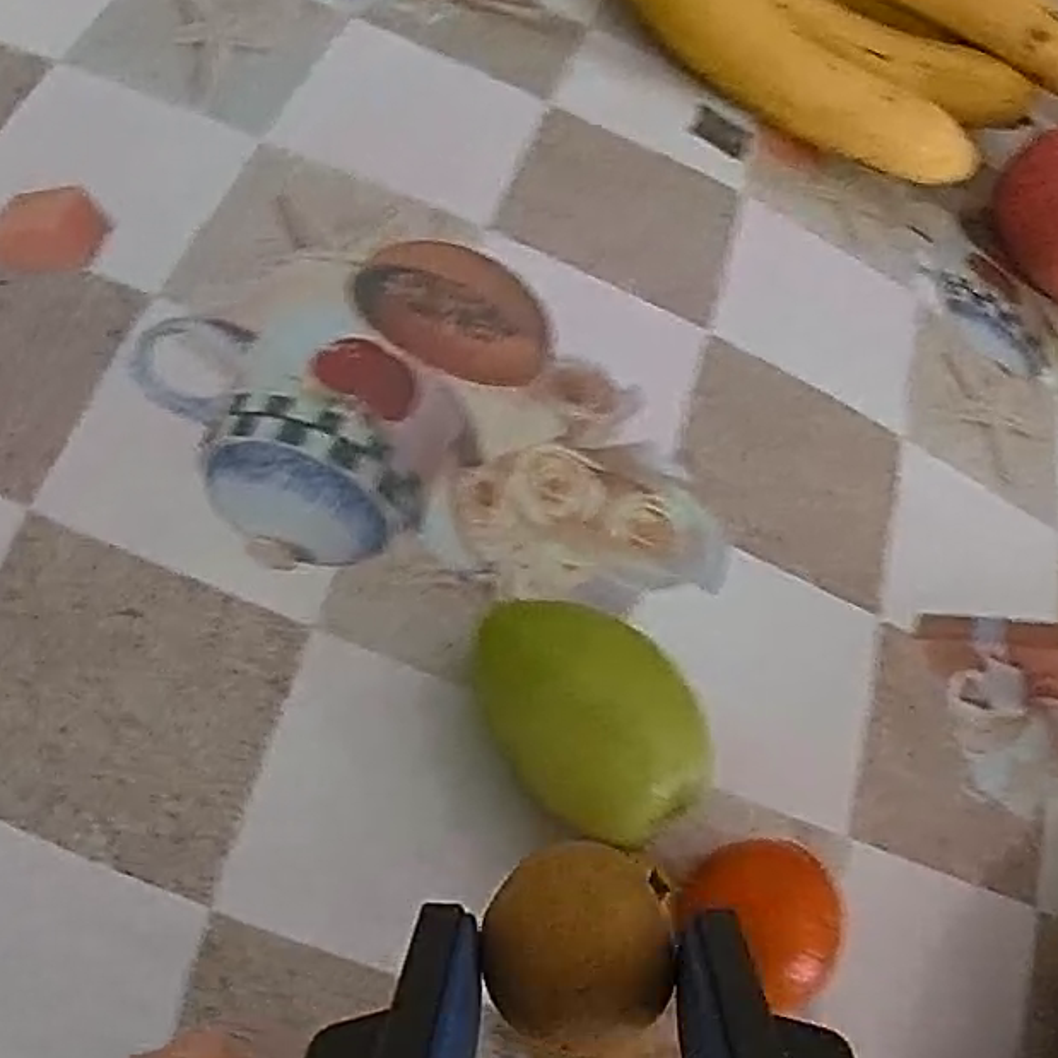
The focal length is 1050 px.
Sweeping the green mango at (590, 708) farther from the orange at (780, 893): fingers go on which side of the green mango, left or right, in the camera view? Right
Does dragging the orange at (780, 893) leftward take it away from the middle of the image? No
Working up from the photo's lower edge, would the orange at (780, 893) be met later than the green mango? No
